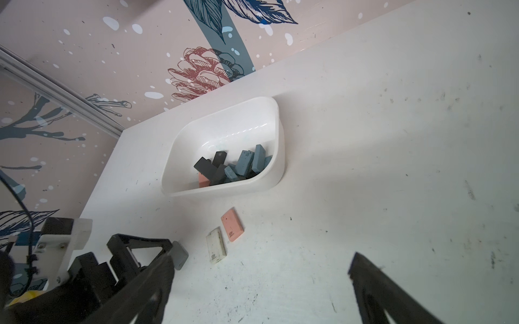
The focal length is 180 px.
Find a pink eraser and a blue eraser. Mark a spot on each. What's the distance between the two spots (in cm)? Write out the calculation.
Pink eraser: at (229, 218), depth: about 30.9 cm
Blue eraser: at (244, 164), depth: about 32.0 cm
Difference in the image plane: about 8.9 cm
Depth difference = 32.0 - 30.9 = 1.1 cm
Distance = sqrt(difference in the image plane^2 + depth difference^2) = sqrt(8.9^2 + 1.1^2) = 9.0 cm
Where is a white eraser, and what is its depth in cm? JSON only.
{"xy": [215, 242], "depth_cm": 30.0}
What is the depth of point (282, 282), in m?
0.240
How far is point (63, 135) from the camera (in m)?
0.618
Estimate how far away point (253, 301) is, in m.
0.244
